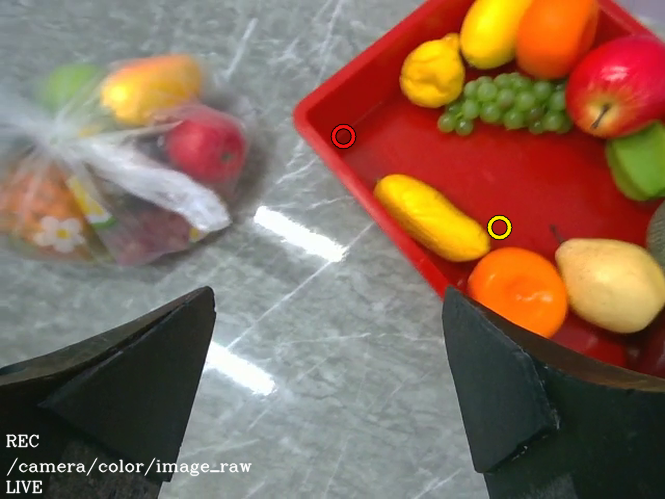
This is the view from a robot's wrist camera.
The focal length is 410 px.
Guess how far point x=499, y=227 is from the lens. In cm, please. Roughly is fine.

41 centimetres

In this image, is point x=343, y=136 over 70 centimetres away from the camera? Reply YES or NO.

NO

